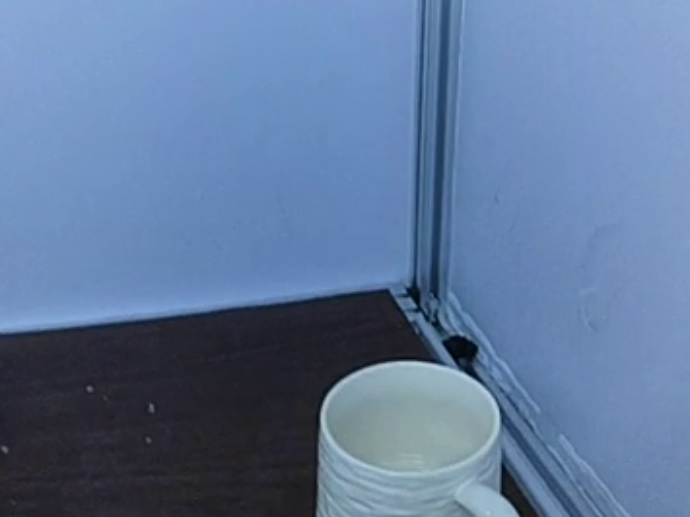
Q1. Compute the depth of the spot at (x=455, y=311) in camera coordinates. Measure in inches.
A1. approximately 24.1 inches

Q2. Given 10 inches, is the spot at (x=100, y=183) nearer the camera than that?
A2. nope

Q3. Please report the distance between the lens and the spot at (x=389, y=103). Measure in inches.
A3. approximately 23.0 inches

